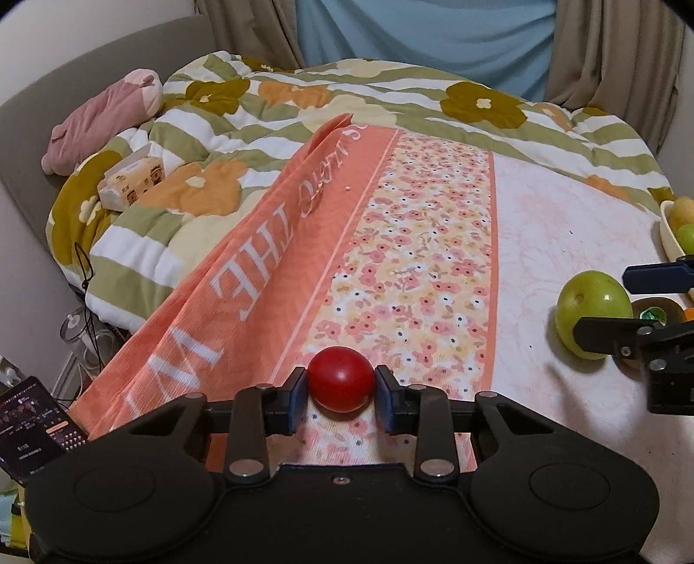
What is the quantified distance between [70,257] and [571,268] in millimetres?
860

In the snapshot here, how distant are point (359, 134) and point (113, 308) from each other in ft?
1.599

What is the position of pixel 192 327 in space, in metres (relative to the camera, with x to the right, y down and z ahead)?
(-0.065, 0.011, 0.131)

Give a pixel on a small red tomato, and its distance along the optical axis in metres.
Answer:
(341, 384), 0.137 metres

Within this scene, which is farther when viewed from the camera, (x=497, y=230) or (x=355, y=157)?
(x=355, y=157)

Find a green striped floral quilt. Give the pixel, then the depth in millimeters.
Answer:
(347, 100), 804 millimeters

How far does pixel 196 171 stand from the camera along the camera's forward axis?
0.654 metres

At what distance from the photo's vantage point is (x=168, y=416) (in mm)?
85

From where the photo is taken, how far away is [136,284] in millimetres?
489

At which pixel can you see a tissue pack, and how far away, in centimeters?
(132, 182), 53.2 centimeters

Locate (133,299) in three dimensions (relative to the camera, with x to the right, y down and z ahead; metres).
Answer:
(-0.366, -0.004, 0.485)

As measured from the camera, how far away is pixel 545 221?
24.3cm

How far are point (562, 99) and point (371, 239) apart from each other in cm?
133.8

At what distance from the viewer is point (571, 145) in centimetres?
62.9

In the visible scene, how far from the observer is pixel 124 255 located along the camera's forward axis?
486mm

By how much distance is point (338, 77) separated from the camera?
38.56 inches

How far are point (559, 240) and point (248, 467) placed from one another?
0.281m

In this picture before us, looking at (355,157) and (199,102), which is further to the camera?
(199,102)

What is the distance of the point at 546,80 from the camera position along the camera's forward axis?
97.0cm

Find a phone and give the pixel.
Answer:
(33, 423)

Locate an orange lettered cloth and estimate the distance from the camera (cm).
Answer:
(243, 278), 15.8 cm

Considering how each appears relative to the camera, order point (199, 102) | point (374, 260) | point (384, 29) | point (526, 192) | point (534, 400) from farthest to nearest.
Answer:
point (384, 29)
point (199, 102)
point (526, 192)
point (374, 260)
point (534, 400)
